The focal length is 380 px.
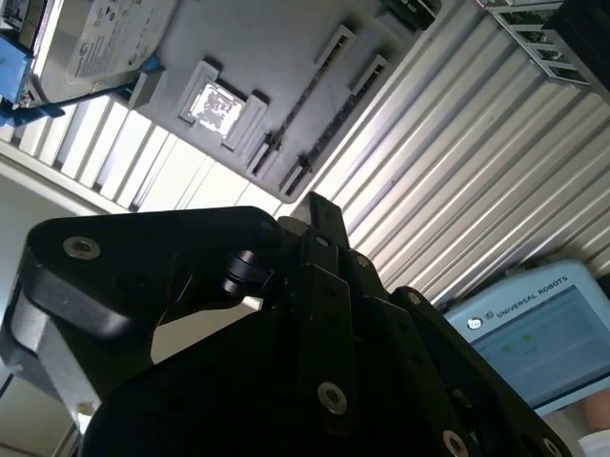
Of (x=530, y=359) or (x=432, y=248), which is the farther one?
(x=530, y=359)

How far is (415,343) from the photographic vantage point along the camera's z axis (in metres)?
0.086

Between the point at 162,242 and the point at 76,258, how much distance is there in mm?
19

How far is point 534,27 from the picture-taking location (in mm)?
257

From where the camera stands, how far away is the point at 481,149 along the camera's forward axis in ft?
1.158

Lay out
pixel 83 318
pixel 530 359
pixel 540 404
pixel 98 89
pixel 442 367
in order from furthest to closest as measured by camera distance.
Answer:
pixel 540 404
pixel 530 359
pixel 98 89
pixel 442 367
pixel 83 318

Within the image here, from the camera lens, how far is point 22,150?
14.14 inches

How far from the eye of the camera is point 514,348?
1.428 feet

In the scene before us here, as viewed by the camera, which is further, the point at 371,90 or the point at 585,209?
the point at 585,209

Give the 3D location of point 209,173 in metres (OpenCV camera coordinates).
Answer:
(-0.093, -0.053, 0.368)

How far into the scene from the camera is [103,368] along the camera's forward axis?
0.208 feet

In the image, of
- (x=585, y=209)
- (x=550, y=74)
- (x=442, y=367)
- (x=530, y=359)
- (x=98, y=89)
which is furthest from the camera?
(x=530, y=359)

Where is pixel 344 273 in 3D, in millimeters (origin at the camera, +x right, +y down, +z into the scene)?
(13, 14, 118)

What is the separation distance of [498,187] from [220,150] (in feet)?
0.892

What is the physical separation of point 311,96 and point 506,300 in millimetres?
294

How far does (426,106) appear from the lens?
1.098ft

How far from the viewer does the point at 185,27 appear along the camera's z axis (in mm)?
299

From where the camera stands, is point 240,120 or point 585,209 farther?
point 585,209

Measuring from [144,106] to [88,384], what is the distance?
319 millimetres

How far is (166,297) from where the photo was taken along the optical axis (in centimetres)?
7.3

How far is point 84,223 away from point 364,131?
299mm

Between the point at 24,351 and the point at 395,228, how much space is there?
1.173 feet

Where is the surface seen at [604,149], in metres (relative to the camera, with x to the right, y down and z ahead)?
(0.284, -0.074, 0.353)
